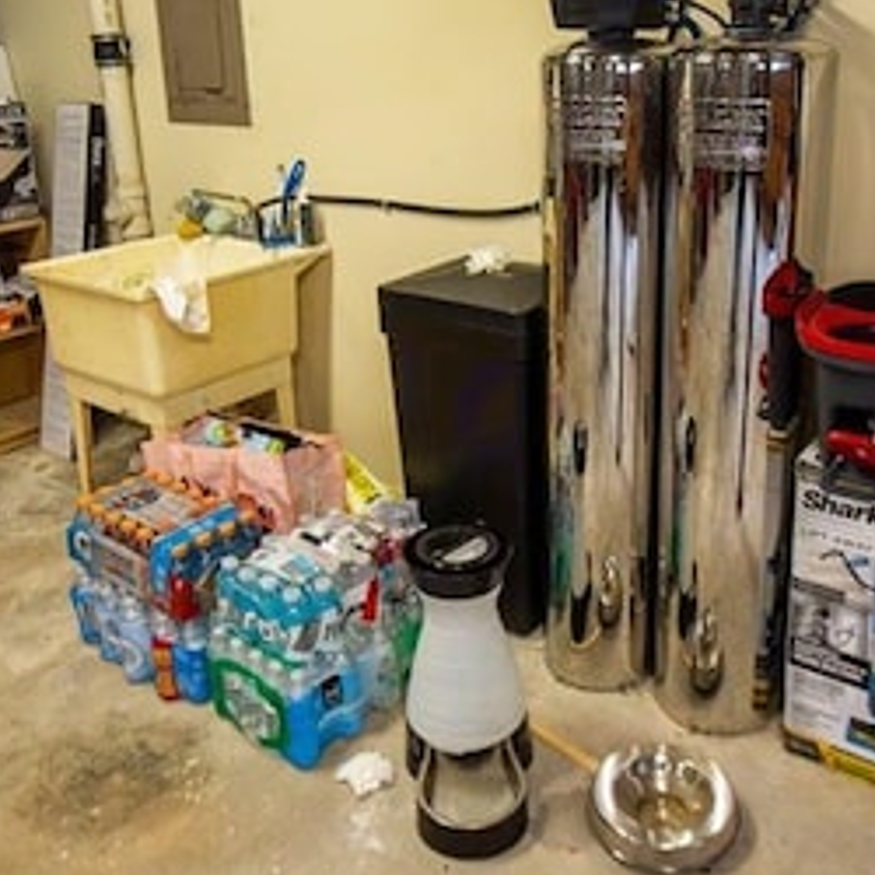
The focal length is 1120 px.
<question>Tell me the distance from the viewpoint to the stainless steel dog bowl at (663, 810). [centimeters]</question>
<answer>206 cm.</answer>
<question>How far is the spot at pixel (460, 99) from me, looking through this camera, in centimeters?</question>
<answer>279 cm.</answer>
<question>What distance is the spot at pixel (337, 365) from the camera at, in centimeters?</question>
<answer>333 cm.</answer>
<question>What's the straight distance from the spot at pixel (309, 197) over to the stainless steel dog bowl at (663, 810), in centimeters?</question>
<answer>188 cm.</answer>
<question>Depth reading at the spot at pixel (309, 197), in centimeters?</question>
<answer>324 cm.</answer>
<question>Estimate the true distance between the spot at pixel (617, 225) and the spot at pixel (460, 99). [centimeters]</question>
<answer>83 cm.</answer>
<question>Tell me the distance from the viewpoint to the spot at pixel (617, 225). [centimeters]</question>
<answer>211 cm.</answer>
